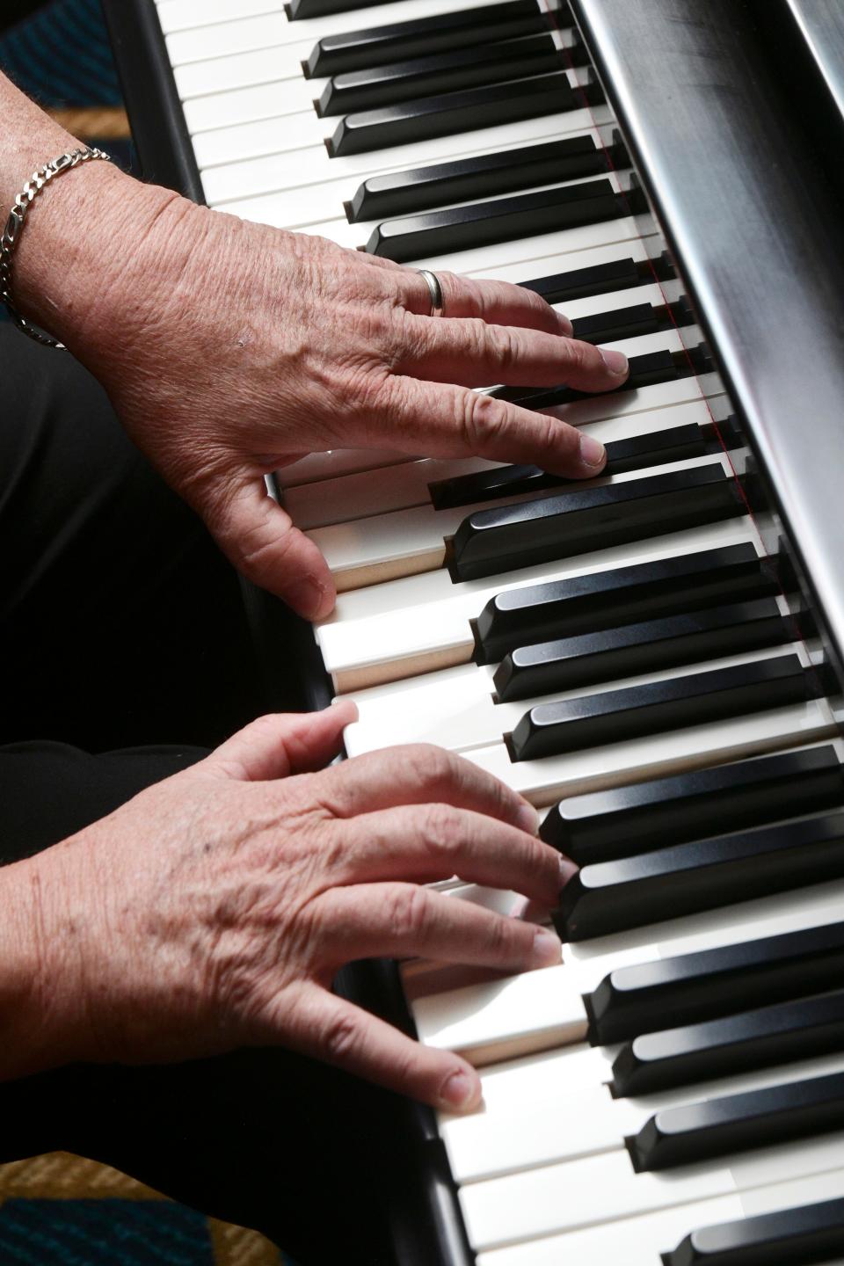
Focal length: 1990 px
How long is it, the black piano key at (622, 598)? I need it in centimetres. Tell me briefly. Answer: 9.3 cm or so.
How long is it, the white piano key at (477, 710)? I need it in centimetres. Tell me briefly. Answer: 14.0 cm or so.
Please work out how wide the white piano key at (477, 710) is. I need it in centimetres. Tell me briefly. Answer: Best guess: 2.3 cm.
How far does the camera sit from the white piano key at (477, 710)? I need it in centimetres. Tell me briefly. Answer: 60.5 cm from the camera.
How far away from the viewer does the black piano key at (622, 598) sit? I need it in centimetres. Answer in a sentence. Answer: It's roughly 61.3 cm from the lens.
